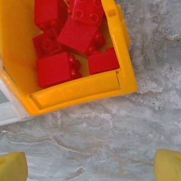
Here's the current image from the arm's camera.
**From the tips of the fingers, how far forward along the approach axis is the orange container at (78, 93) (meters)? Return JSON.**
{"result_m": 0.106}

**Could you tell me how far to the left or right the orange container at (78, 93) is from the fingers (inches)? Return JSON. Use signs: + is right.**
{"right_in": -0.4}

